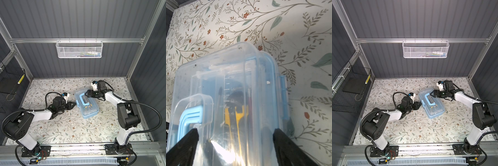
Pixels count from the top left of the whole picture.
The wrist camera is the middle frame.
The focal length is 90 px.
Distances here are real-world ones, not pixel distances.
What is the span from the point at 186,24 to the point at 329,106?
0.557m

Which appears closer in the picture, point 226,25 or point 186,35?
point 226,25

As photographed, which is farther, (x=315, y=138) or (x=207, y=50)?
(x=207, y=50)

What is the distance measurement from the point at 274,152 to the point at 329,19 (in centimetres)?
20.9

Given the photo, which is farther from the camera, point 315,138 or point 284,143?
point 315,138

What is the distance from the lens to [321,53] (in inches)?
6.70

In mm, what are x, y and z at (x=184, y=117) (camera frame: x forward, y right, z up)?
(118, -88, -44)

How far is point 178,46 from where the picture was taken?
0.398 metres

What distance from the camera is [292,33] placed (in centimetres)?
19.3

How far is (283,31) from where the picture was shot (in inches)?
7.93

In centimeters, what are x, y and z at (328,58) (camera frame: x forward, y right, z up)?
(16.6, 12.3, 3.7)

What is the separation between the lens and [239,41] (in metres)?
0.248

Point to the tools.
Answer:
(237, 115)

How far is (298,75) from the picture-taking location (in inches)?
7.08

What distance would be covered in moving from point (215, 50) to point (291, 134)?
277 mm

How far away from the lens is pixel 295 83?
18.0cm

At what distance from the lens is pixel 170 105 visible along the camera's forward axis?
361 millimetres

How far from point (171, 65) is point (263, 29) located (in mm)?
450
